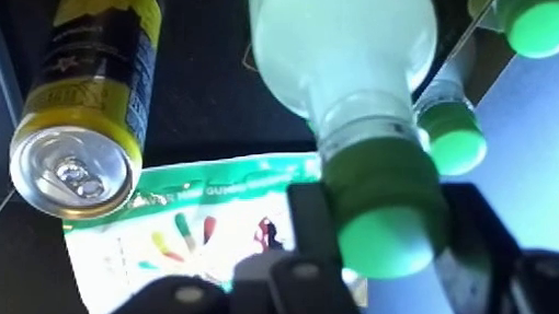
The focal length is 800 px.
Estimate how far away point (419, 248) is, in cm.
15.9
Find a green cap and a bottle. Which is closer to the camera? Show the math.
Green cap: at (390, 209), depth: about 15.5 cm
Bottle: at (341, 1), depth: about 19.8 cm
Depths: 15.5 < 19.8
Answer: green cap
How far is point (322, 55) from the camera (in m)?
0.20
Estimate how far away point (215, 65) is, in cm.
48.5
